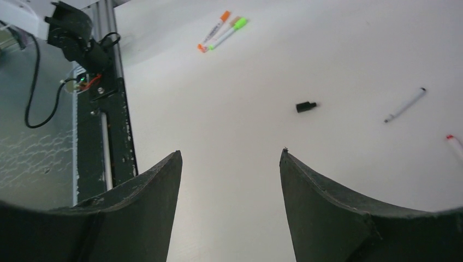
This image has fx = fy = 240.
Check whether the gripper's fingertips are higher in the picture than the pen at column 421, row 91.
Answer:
no
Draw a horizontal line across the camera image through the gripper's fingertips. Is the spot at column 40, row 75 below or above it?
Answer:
above
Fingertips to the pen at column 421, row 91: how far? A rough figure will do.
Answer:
39 centimetres
